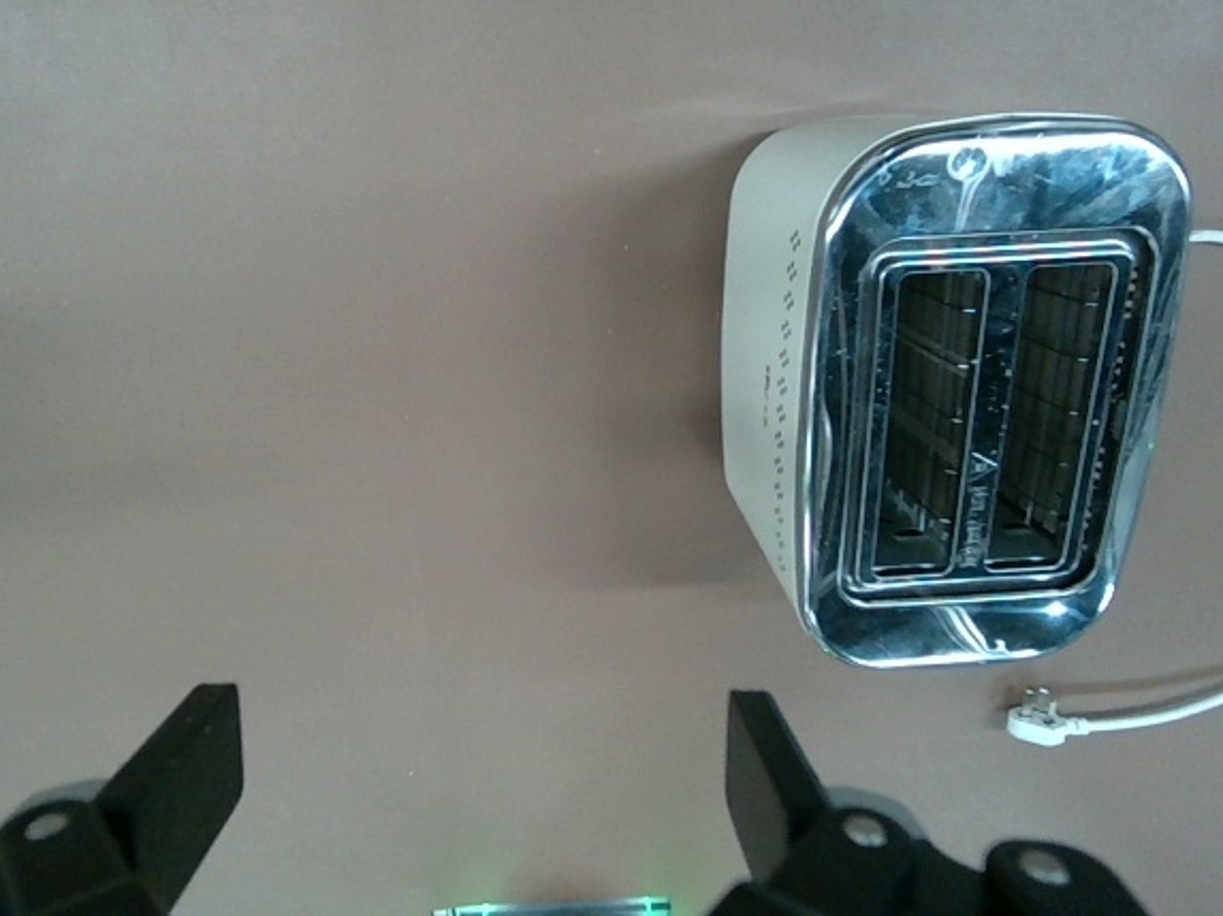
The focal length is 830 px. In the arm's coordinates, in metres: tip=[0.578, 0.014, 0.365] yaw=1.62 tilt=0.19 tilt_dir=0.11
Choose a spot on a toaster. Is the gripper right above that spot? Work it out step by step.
Toaster: pixel (967, 447)
Where the gripper would land: (513, 325)
Error right in the picture ~ 0.198 m
Error up in the picture ~ -0.020 m
Picture right, in the arm's axes = (cos(yaw), sin(yaw)) = (cos(1.62), sin(1.62)) = (-0.049, 0.999)
Picture up, in the arm's axes = (-sin(yaw), cos(yaw)) = (-0.999, -0.049)
Move = error right * picture right + error up * picture up = 0.198 * (-0.049, 0.999) + (-0.020) * (-0.999, -0.049) = (0.010, 0.199) m
Target = tip + move = (0.578, 0.014) + (0.010, 0.199) = (0.588, 0.213) m
Distance to move = sqrt(0.010**2 + 0.199**2) = 0.199 m
Lined up (within 0.02 m)? 0.199 >= 0.02, so no
